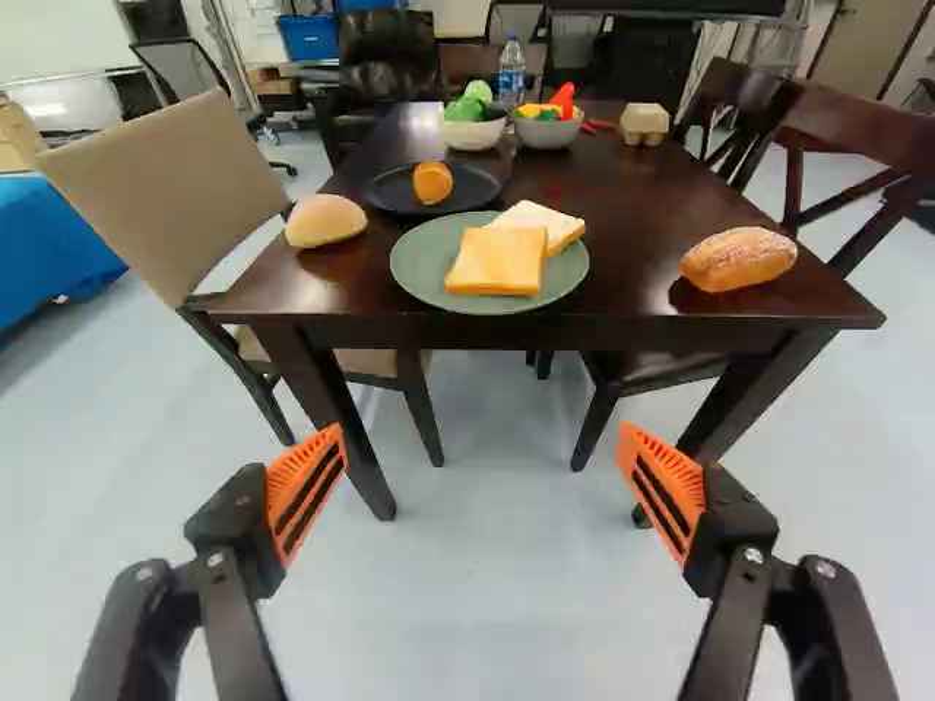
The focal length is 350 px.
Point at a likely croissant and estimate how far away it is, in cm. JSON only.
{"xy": [741, 259], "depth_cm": 39.2}
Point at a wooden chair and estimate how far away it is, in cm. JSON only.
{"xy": [861, 130], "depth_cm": 59.6}
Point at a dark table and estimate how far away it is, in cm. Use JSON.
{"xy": [628, 219], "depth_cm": 56.4}
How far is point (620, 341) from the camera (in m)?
0.429
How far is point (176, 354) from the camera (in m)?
1.399
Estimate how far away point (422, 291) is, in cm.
41.0
